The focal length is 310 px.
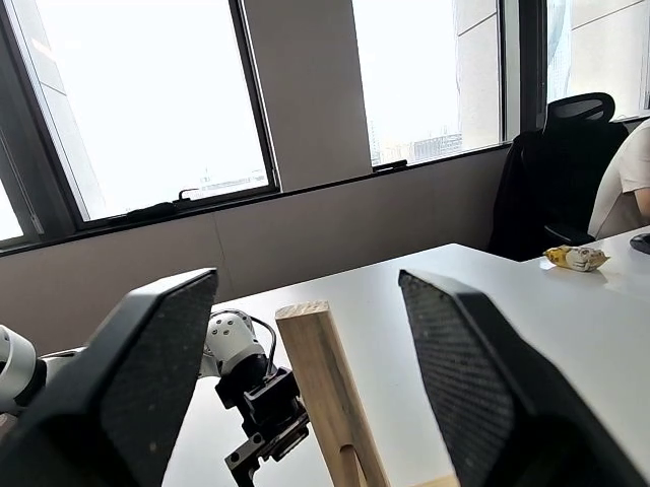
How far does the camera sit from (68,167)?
4.127 feet

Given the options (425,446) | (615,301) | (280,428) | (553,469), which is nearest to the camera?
(553,469)

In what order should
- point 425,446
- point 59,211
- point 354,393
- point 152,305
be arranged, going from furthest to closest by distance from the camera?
point 59,211, point 425,446, point 354,393, point 152,305

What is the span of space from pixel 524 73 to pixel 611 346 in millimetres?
1679

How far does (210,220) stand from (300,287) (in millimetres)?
655

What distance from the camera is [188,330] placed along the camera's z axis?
0.082m

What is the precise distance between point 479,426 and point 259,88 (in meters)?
1.462

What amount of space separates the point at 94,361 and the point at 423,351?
3.05 inches

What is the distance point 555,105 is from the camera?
1.258 metres

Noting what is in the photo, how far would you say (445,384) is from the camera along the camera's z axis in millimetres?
75

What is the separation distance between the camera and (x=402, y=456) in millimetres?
330

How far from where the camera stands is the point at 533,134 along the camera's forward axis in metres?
1.279

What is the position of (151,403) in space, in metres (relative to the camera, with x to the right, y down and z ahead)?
(-0.036, 0.031, 0.067)

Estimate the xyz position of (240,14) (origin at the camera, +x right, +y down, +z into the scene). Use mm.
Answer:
(-320, -1004, 1256)

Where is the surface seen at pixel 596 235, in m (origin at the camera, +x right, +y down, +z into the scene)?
(0.975, -0.088, 1.080)

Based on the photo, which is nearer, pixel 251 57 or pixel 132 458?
pixel 132 458

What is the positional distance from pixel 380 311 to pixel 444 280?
558 mm

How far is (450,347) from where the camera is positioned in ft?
0.234

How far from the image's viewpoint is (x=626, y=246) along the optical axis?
69.8 centimetres

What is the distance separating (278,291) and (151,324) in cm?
76.6

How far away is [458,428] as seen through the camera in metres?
0.070

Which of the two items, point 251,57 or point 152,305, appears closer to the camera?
point 152,305

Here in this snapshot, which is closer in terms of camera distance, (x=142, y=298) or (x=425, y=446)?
(x=142, y=298)
